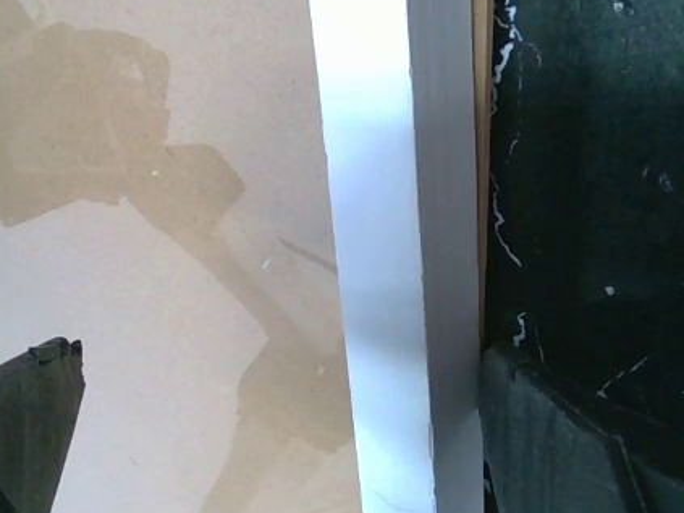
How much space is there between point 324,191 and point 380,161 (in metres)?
0.036

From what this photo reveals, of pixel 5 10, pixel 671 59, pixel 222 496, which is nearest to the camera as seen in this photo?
pixel 671 59

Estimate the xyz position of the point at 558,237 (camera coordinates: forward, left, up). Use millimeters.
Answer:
(134, -41, 4)

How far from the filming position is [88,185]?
222 mm

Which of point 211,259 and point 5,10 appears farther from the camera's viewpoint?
point 5,10

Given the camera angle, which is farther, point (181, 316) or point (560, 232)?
point (181, 316)

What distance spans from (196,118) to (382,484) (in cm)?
10.0

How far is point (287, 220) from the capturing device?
0.556 ft

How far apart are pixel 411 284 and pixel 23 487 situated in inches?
2.99

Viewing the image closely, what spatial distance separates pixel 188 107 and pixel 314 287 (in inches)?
2.22

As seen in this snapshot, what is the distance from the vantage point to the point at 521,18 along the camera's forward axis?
12.4 cm

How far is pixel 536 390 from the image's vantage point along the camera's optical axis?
0.111 m

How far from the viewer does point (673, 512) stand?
71 millimetres

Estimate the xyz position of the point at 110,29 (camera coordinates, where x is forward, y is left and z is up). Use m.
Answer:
(0.187, 0.063, 0.061)

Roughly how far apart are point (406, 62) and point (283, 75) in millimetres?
45

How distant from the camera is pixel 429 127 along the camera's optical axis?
0.122m

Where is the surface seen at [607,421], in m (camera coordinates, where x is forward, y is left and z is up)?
(0.096, -0.036, -0.022)

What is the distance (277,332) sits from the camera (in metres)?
0.187

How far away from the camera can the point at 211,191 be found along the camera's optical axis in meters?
0.184

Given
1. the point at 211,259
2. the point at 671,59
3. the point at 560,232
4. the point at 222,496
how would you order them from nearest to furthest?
the point at 671,59, the point at 560,232, the point at 211,259, the point at 222,496

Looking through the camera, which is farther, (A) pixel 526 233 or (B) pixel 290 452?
(B) pixel 290 452

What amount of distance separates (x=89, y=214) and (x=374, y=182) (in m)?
0.133

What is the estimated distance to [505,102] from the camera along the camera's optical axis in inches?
5.17
